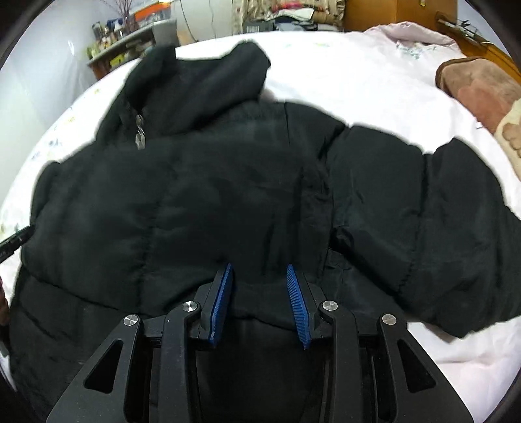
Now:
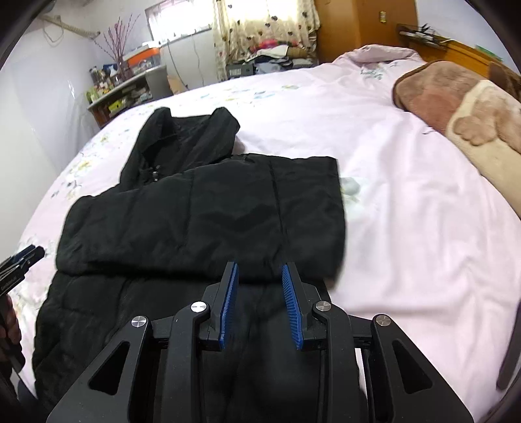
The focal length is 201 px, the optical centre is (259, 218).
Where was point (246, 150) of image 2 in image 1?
[276, 98]
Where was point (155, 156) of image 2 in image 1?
[146, 98]
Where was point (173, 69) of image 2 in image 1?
[183, 23]
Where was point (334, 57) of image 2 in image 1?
[365, 28]
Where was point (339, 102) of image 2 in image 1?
[383, 68]
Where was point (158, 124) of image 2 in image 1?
[156, 61]
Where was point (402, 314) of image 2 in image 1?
[464, 358]
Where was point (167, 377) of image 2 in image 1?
on the gripper
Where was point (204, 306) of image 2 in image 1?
on the gripper
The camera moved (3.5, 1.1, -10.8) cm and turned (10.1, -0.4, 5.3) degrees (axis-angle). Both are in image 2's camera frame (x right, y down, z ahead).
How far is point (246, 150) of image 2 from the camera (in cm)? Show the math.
Match in image 1: (276, 98)
Lens distortion: too large to triangulate
Estimated depth ~ 36.4 cm
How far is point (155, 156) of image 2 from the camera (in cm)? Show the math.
Match in image 1: (146, 98)
Lens distortion: too large to triangulate
Estimated depth ~ 33.6 cm
